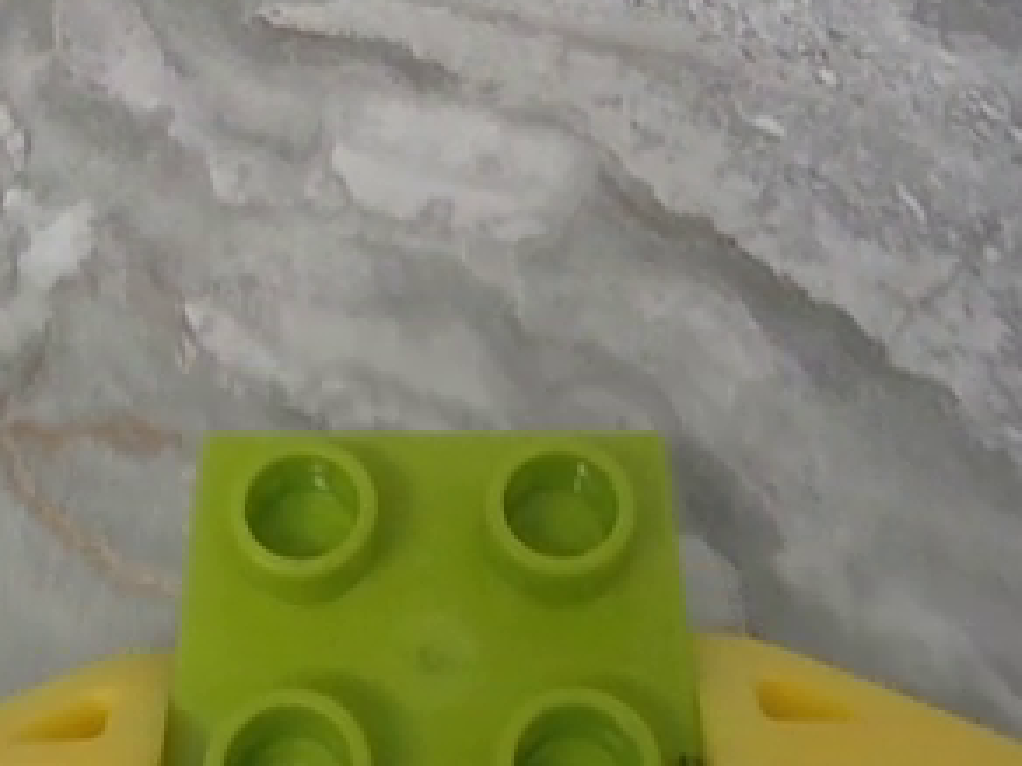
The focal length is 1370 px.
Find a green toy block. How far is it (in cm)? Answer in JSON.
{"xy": [432, 729], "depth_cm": 7.8}
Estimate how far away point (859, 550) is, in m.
0.109
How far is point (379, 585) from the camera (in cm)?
8.4
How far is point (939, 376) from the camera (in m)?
0.118
